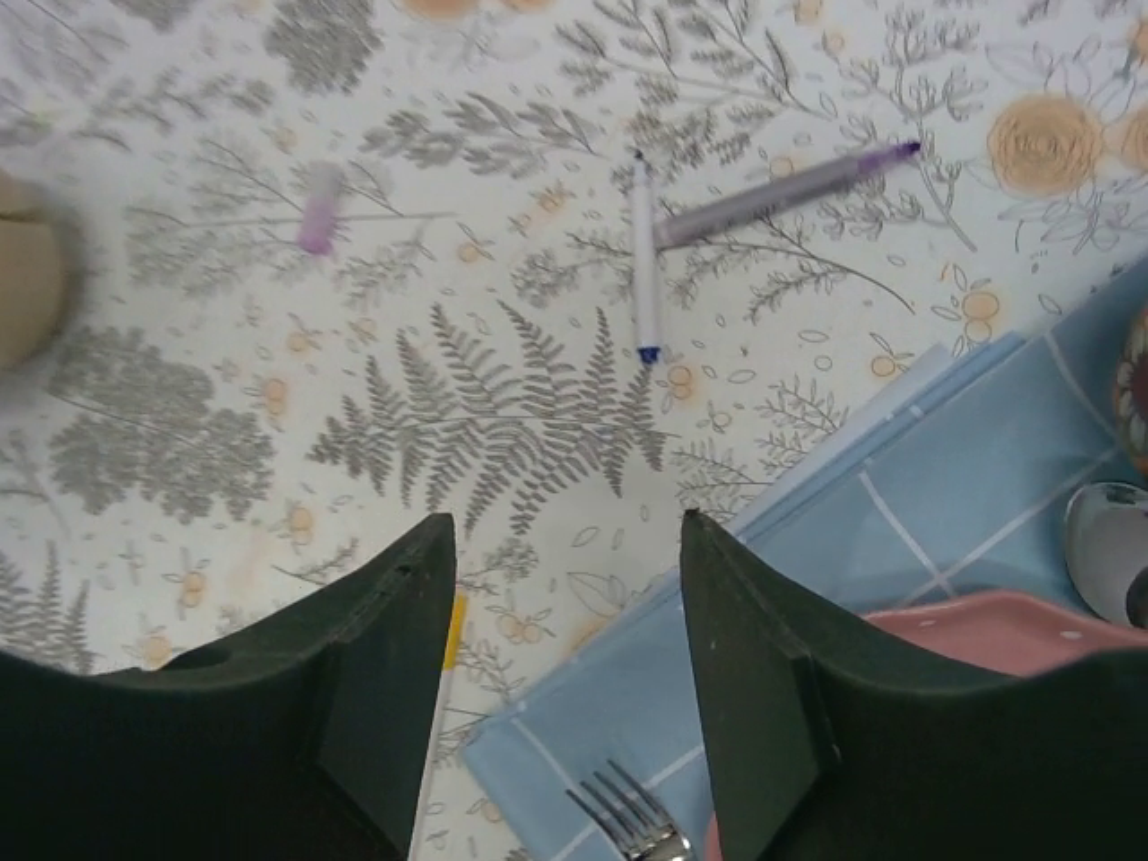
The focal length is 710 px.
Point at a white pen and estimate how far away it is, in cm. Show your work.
Position in the image: (648, 304)
Edges: (636, 155), (651, 362)
Span in the image = √((651 - 636)² + (362 - 155)²) = 208 px
Real span ≈ 8.6 cm
Depth = focal length · real span / span in the image = 710 · 8.6 / 208 = 29.4 cm
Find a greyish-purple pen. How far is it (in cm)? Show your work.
Position in the image: (750, 205)
Edges: (656, 237), (919, 147)
Span in the image = √((919 - 656)² + (237 - 147)²) = 278 px
Real span ≈ 10.6 cm
Depth = focal length · real span / span in the image = 710 · 10.6 / 278 = 27.1 cm
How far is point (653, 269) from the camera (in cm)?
28.4
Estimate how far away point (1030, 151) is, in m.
0.266
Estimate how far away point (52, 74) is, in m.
0.350
